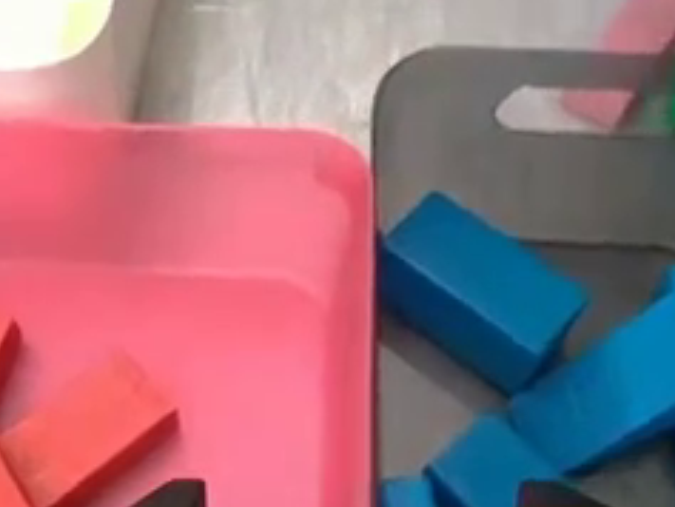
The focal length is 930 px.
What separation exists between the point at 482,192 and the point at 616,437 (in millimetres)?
95

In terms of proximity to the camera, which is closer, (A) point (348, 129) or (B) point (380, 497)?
(B) point (380, 497)

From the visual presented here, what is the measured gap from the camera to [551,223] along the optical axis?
1.114 feet

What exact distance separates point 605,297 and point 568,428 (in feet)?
0.215

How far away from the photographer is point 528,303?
0.941ft

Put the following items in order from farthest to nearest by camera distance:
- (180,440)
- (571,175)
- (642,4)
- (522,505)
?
1. (642,4)
2. (571,175)
3. (180,440)
4. (522,505)

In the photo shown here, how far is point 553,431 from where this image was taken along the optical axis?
0.282 meters

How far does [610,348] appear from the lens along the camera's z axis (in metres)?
0.286

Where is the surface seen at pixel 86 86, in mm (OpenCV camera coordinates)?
(-76, -50, 282)

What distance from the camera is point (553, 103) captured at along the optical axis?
297 millimetres

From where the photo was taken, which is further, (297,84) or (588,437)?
(297,84)

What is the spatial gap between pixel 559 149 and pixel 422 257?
0.059 meters

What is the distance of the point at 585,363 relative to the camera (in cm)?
28.7

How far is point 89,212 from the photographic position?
29.9cm

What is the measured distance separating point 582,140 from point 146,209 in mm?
140

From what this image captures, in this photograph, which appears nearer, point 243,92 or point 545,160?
point 545,160

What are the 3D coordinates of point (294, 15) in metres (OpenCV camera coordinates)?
(-0.019, -0.097, 0.396)

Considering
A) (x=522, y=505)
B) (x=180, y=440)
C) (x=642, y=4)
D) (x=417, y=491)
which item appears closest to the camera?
(x=522, y=505)

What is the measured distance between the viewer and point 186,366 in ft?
0.988

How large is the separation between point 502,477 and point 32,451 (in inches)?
5.45

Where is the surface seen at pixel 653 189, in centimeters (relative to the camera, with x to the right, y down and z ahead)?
(10.6, -2.0, 32.8)

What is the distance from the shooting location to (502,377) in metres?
0.297

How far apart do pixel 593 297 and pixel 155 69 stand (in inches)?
7.47
